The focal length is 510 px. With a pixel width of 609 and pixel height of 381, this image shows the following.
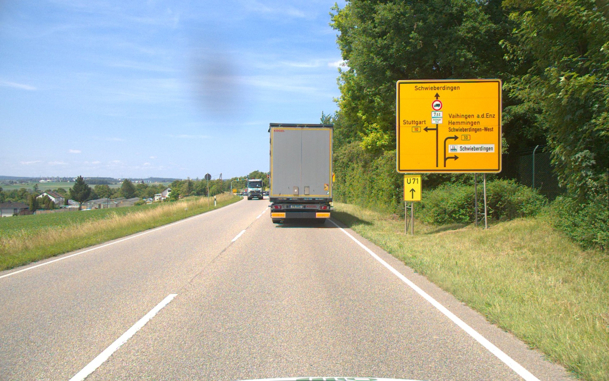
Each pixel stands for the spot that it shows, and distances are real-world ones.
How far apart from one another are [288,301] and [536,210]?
1247 centimetres

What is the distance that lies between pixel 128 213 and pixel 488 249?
2152 centimetres

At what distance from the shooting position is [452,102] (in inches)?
686

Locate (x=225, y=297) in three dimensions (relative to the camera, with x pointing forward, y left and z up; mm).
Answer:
(7284, 1186, -1485)

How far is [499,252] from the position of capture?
12423 millimetres

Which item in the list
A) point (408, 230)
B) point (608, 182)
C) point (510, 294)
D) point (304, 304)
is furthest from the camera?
point (408, 230)

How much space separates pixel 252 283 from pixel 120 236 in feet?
37.0

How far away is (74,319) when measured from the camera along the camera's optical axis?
609cm

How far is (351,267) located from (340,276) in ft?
3.64

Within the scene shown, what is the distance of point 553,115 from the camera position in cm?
1355

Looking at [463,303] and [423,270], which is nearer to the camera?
[463,303]

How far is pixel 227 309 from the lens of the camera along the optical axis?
6.66 metres

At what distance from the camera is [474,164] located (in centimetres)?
1739

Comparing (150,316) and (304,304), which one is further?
(304,304)

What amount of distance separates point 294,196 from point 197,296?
41.2 feet

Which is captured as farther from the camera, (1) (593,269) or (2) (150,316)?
(1) (593,269)

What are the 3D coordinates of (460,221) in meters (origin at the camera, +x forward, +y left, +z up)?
(19.44, -5.73, -1.21)

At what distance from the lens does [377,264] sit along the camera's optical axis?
35.0 feet

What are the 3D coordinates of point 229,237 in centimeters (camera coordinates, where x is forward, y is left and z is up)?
(1647, 257, -153)

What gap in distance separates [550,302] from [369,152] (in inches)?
1198

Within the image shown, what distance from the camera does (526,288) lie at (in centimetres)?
774

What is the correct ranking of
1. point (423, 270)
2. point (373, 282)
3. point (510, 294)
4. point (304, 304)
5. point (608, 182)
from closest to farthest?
1. point (304, 304)
2. point (510, 294)
3. point (373, 282)
4. point (423, 270)
5. point (608, 182)

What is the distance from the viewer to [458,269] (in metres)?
9.28
